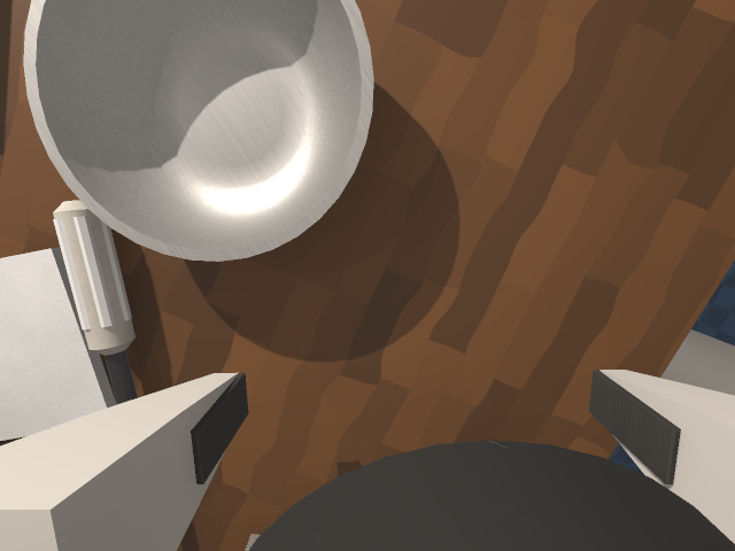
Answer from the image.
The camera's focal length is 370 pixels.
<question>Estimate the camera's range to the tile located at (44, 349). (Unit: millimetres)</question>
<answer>125</answer>
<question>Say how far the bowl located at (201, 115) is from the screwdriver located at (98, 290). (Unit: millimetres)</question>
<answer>62</answer>
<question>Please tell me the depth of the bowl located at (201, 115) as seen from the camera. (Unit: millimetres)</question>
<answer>111</answer>
